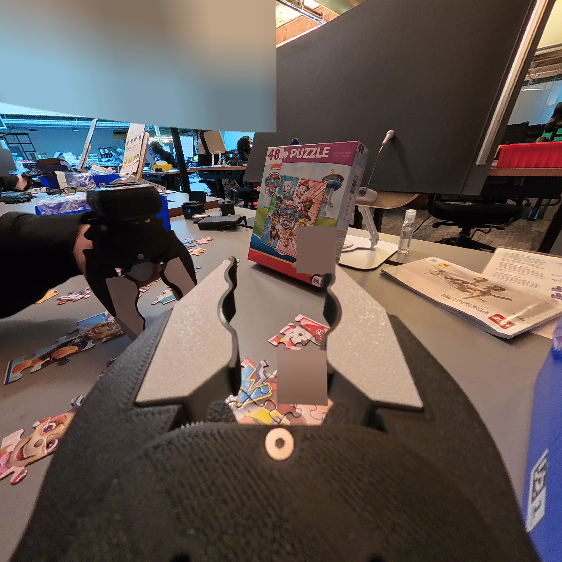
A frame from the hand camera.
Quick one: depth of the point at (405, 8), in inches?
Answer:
Roughly 13.3 in from the viewpoint.
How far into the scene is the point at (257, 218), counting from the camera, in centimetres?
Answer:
The point at (257, 218) sits about 45.5 cm away.
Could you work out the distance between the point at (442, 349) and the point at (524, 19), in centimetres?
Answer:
roughly 36.9 cm
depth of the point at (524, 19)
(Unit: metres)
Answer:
About 0.256 m from the camera.
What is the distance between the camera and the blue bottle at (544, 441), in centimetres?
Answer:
14.8 cm.
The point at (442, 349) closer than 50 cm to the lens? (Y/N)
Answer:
Y
